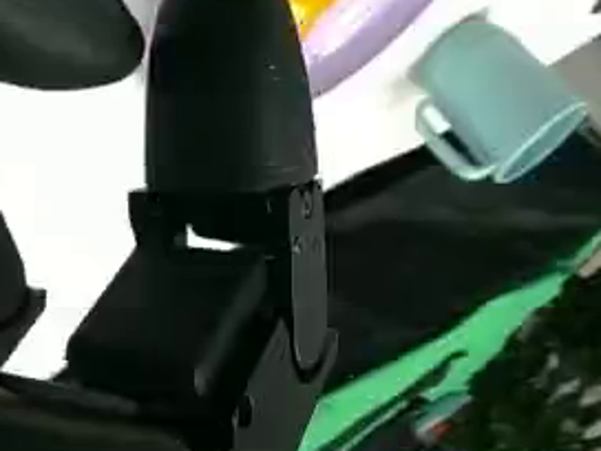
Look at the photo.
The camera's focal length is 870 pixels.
<question>Give me the width of the mug at column 493, row 102, please.</question>
<answer>11.2 centimetres</answer>
<question>If I'm looking through this camera, how far away is the mug at column 493, row 102?</question>
<answer>56.1 centimetres</answer>
